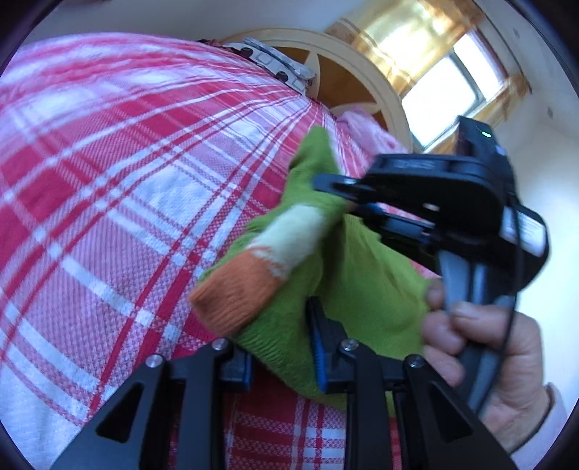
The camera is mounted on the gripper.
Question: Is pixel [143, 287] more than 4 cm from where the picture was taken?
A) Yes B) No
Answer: A)

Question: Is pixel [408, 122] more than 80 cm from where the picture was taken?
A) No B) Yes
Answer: B)

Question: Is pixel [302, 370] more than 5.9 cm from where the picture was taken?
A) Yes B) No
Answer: A)

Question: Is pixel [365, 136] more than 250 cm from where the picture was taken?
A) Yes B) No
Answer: B)

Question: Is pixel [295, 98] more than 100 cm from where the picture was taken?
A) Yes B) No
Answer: B)

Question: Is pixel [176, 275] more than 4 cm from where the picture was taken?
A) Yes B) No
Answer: A)

